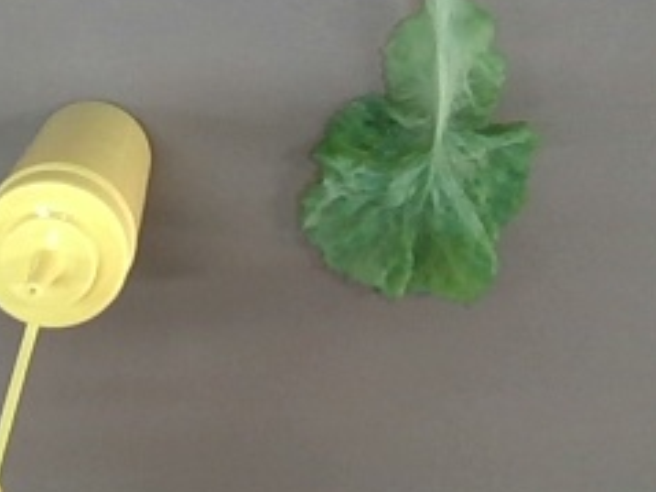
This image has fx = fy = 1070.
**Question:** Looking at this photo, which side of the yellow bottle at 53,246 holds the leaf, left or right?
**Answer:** right

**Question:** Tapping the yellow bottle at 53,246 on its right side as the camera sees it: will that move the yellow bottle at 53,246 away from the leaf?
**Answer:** yes

